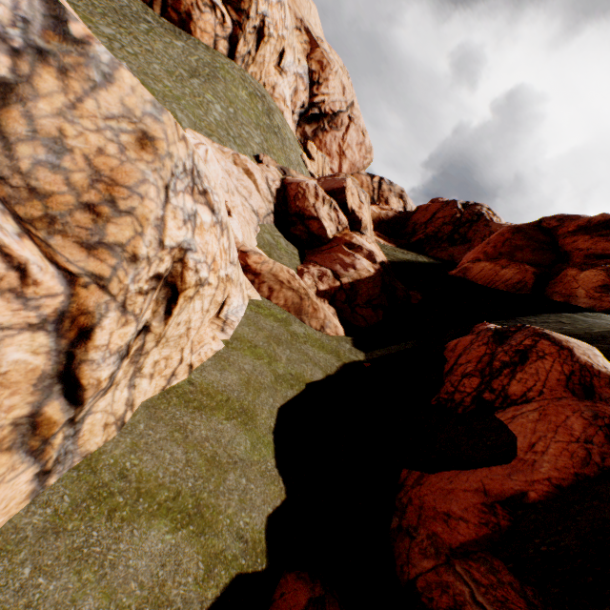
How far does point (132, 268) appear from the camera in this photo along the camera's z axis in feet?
18.9

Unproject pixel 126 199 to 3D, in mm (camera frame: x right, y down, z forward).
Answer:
(-3310, -1950, 5648)

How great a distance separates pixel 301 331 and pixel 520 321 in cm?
1213

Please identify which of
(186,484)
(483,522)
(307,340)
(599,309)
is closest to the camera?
(186,484)

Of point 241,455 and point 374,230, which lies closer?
point 241,455

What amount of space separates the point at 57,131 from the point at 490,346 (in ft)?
47.5

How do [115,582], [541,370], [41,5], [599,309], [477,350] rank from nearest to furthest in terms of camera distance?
1. [41,5]
2. [115,582]
3. [541,370]
4. [477,350]
5. [599,309]

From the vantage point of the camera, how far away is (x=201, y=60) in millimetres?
31156

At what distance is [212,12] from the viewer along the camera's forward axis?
34.6m

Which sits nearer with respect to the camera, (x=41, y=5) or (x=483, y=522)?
(x=41, y=5)

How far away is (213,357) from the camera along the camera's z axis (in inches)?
421

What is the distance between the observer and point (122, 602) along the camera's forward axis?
211 inches

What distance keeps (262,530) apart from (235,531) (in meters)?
0.71

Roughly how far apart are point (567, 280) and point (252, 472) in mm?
23477

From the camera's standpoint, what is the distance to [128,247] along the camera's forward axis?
565 cm

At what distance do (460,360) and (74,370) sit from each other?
1331 cm

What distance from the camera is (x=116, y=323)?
18.9 feet

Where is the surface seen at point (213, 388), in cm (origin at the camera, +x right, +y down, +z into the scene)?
(-293, 265, 970)

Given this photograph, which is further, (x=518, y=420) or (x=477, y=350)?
(x=477, y=350)

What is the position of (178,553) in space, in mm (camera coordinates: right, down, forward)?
(-2599, 5110, 6277)

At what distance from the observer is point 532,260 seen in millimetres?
24188

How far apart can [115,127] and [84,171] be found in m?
1.09

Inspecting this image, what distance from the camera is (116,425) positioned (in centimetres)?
720
